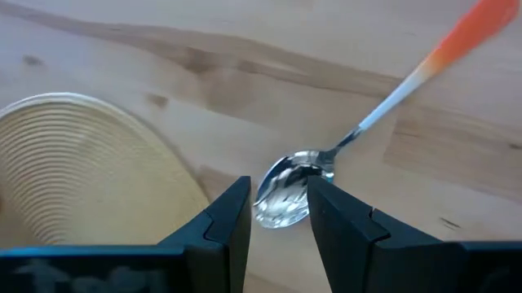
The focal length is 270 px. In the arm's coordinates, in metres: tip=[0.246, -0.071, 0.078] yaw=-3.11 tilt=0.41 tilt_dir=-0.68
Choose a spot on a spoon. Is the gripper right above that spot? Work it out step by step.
Spoon: pixel (287, 195)
Where the gripper would land: (310, 161)
Offset right in the picture: about -0.013 m
Offset up in the picture: about -0.024 m
Picture right, in the arm's axes = (cos(yaw), sin(yaw)) = (cos(-3.11), sin(-3.11)) = (-1.000, -0.032)
Picture up, in the arm's axes = (-sin(yaw), cos(yaw)) = (0.032, -1.000)
Move = offset right * picture right + offset up * picture up = -0.013 * (-1.000, -0.032) + (-0.024) * (0.032, -1.000) = (0.012, 0.024) m
New position = tip + move = (0.246, -0.071) + (0.012, 0.024) = (0.258, -0.047) m
Length of the move = sqrt(0.012^2 + 0.024^2) = 0.027 m
Lined up (within 0.02 m)? 0.027 >= 0.02, so no
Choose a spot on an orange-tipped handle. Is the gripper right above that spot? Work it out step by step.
Orange-tipped handle: pixel (477, 29)
Where the gripper would land: (310, 161)
Offset right in the picture: about 0.097 m
Offset up in the picture: about 0.082 m
Picture right, in the arm's axes = (cos(yaw), sin(yaw)) = (cos(-3.11), sin(-3.11)) = (-1.000, -0.032)
Picture up, in the arm's axes = (-sin(yaw), cos(yaw)) = (0.032, -1.000)
Move = offset right * picture right + offset up * picture up = 0.097 * (-1.000, -0.032) + 0.082 * (0.032, -1.000) = (-0.094, -0.085) m
New position = tip + move = (0.246, -0.071) + (-0.094, -0.085) = (0.152, -0.156) m
Length of the move = sqrt((-0.094)^2 + (-0.085)^2) = 0.127 m
Lined up (within 0.02 m)? 0.127 >= 0.02, so no
